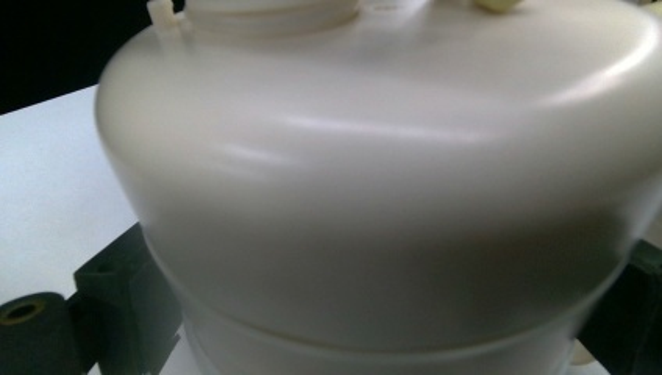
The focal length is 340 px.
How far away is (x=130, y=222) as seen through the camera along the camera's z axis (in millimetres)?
188

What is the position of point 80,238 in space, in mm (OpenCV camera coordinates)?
(-135, 28, 182)

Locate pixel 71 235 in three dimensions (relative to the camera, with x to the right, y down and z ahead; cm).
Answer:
(-14.2, 2.6, 18.4)

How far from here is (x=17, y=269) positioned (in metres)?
0.167

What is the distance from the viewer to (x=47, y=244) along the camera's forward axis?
18.0 centimetres

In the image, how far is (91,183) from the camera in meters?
0.220

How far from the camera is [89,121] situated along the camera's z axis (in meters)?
0.294

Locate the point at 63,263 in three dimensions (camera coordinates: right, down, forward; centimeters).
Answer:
(-13.4, 3.8, 16.9)

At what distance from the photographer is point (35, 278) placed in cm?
16.2

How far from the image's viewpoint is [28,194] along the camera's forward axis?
0.215 m

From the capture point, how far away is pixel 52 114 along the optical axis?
0.311 m

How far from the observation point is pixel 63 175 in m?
0.230
